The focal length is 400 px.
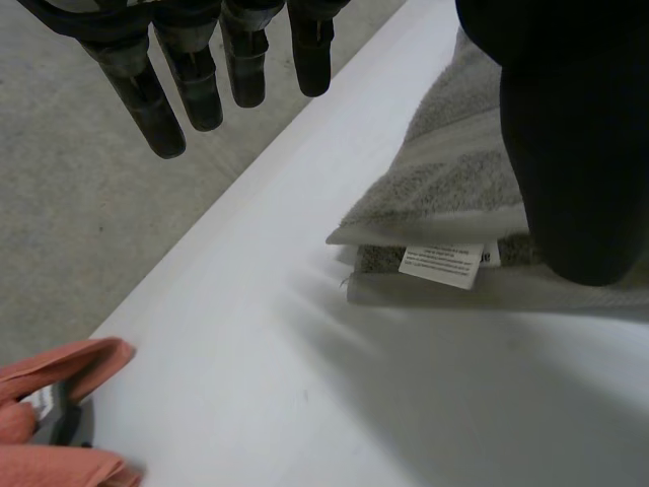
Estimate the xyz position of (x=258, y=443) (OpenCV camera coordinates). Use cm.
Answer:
(-3.7, 10.8, 21.8)

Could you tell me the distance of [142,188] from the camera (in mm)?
633

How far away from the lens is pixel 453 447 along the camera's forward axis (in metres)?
0.151

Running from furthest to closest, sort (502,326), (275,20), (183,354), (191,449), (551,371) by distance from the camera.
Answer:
1. (275,20)
2. (183,354)
3. (191,449)
4. (502,326)
5. (551,371)

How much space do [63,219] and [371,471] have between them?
0.606m

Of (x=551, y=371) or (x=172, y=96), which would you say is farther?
(x=172, y=96)

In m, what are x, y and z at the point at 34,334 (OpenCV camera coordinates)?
(-0.442, 0.133, 0.600)

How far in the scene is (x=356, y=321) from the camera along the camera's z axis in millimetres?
234

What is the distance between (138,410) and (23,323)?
39.3cm

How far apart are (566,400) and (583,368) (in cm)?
1.3

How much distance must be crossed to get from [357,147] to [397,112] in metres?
0.054

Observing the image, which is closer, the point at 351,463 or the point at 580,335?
the point at 580,335

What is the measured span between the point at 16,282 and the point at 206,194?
30.4cm

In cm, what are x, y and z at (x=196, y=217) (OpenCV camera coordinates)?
(-22.1, -5.0, 67.9)

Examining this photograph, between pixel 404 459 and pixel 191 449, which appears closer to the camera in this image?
pixel 404 459

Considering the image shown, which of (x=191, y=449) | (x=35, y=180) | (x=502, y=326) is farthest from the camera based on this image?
(x=35, y=180)

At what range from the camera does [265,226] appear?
431mm

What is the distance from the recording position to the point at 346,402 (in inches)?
7.84

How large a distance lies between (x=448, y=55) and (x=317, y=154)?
0.178 meters

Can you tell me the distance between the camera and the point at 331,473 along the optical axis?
0.178 metres

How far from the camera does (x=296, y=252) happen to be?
0.341m

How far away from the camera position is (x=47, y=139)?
0.563m

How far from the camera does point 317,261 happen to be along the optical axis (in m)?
0.307
